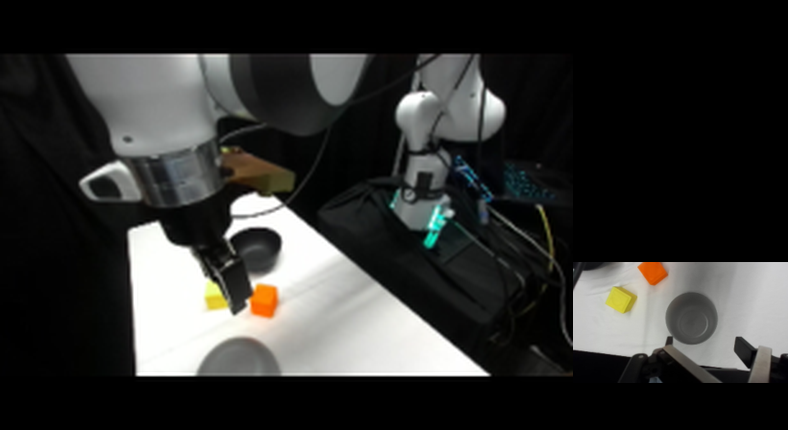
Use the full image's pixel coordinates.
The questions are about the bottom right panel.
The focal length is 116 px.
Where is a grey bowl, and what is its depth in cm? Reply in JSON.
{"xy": [691, 317], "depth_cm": 33.7}
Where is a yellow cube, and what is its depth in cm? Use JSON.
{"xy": [620, 299], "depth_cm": 32.1}
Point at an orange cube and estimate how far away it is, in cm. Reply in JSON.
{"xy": [653, 272], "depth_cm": 30.4}
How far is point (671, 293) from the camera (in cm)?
36.8
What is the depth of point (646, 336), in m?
0.40
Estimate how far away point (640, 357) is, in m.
0.10
